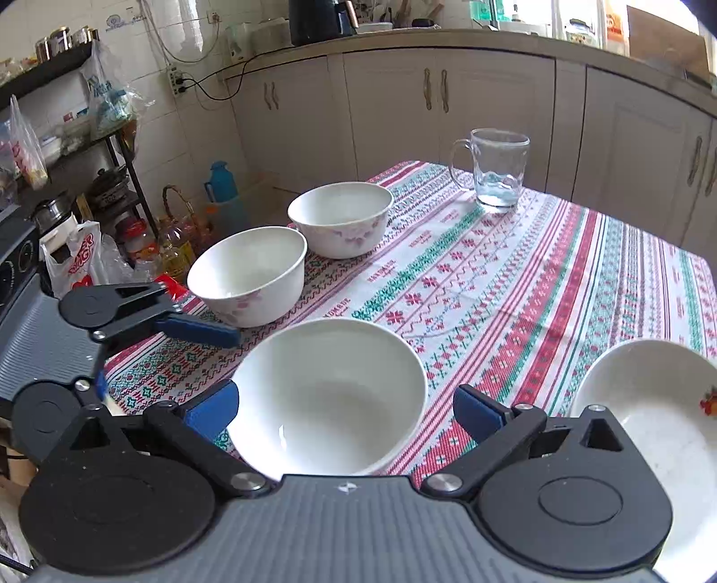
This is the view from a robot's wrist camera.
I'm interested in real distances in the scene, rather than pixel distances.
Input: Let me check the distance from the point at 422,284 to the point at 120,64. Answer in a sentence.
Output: I'd say 52.2 inches.
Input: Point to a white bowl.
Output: 330,395
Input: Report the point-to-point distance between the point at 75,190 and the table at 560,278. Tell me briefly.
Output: About 70.0 inches apart.
